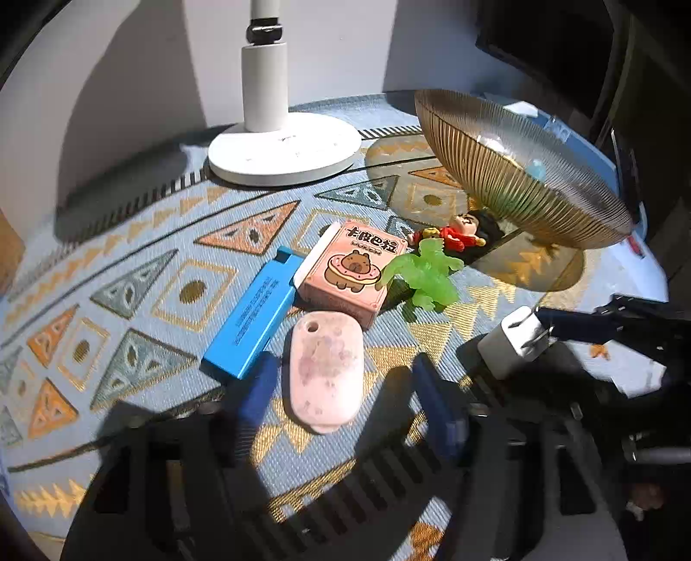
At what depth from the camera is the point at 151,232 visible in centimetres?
16.8

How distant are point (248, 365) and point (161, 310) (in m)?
0.07

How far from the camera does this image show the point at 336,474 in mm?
96

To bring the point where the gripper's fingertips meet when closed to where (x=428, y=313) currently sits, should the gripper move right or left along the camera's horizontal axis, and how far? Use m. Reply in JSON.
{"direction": "right", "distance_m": 0.049}

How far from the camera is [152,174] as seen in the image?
0.22 metres

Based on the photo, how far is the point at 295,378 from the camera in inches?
4.30

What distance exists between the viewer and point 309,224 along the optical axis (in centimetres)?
18.1

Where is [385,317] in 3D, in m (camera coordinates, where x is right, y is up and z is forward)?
(0.023, -0.016, 0.143)

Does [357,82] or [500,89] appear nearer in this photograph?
[357,82]

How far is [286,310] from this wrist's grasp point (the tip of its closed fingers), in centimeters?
3.8

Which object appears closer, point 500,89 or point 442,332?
point 442,332

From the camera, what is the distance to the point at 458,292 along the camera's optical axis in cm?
15.7

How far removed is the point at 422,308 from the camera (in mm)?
149

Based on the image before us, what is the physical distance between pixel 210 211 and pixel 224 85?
18.8 cm

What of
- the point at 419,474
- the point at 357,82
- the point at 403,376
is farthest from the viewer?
the point at 357,82

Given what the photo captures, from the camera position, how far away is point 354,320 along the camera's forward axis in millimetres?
130

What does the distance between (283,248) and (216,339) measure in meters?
0.07

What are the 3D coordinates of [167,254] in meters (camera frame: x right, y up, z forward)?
(-0.123, 0.024, 0.157)

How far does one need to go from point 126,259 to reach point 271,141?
0.17m

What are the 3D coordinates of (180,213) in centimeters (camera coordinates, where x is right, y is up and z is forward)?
(-13.2, 6.1, 18.2)

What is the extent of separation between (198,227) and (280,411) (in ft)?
0.47

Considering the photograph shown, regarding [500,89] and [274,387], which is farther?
[500,89]

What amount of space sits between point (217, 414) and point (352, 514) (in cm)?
7.5

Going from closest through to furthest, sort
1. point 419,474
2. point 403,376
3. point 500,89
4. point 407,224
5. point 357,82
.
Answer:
1. point 419,474
2. point 403,376
3. point 407,224
4. point 357,82
5. point 500,89

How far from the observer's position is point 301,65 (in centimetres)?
24.9

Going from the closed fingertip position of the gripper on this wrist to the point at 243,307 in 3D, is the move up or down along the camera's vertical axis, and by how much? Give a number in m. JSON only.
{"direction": "up", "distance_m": 0.025}

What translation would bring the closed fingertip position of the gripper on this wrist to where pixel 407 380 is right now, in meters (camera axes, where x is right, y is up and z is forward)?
(0.032, -0.011, -0.007)
